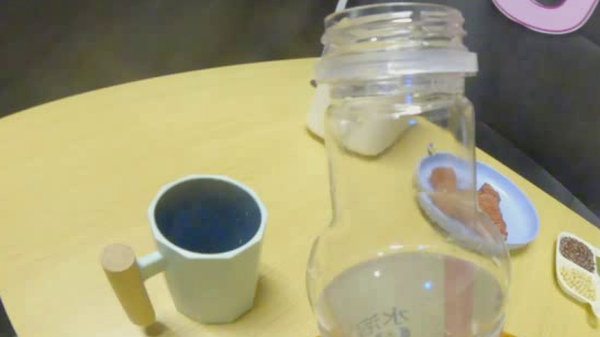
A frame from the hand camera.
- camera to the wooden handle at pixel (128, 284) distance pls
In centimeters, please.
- About 17.9 centimeters
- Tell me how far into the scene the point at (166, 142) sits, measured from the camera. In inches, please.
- About 18.9 inches
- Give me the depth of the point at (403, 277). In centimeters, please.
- About 8.3 centimeters
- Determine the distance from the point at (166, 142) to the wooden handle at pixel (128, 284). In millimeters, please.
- About 333 millimeters
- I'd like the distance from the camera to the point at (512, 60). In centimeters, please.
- About 68.1 centimeters
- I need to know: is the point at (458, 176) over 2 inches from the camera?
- Yes
